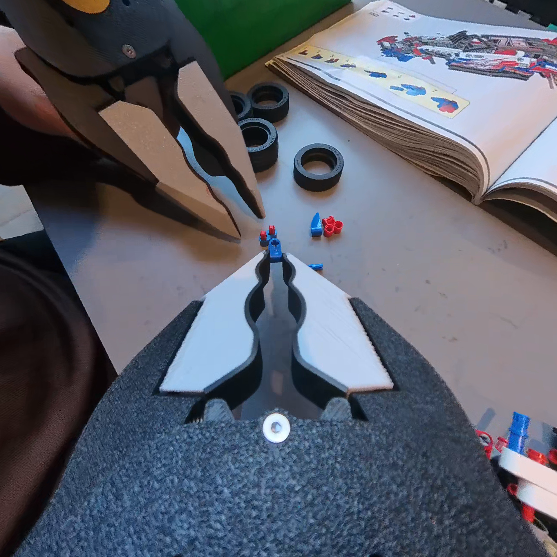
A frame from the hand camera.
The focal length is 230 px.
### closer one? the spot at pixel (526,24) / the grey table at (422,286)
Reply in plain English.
Between the spot at pixel (526,24) and the grey table at (422,286), the one that comes first in depth is the grey table at (422,286).

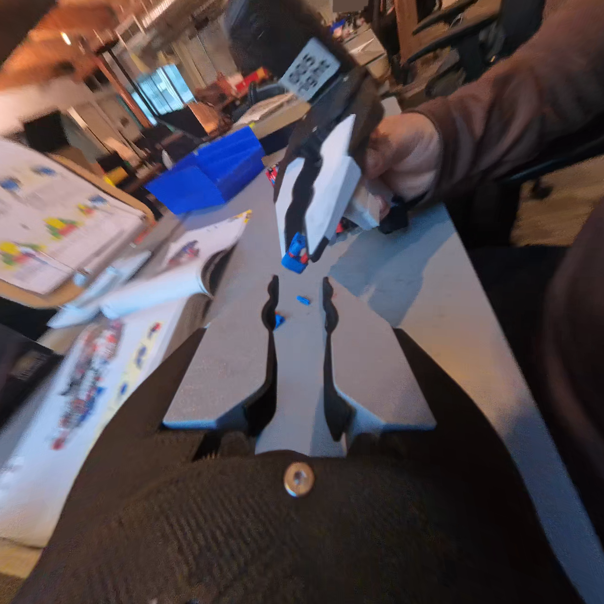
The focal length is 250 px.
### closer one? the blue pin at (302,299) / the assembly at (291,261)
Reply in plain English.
Between the blue pin at (302,299) and the assembly at (291,261), the one that comes first in depth is the assembly.

